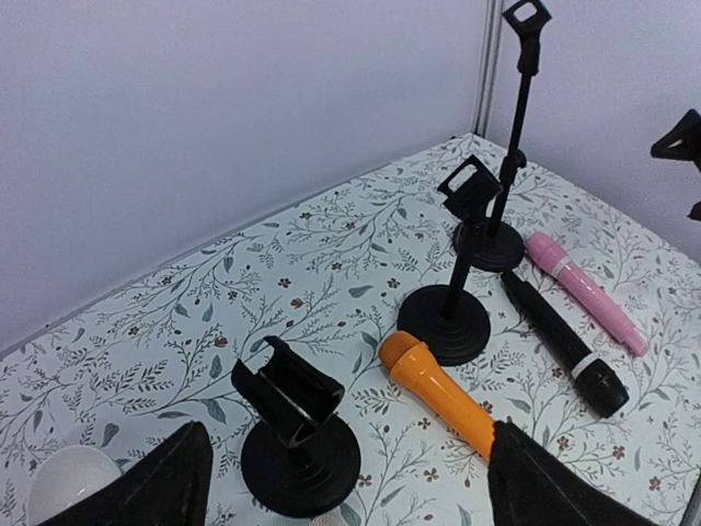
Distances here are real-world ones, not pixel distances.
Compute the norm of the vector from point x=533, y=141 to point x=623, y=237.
12.6 in
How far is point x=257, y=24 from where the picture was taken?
16.8 in
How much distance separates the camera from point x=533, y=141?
30.0 in
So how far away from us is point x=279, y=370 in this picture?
7.1 in
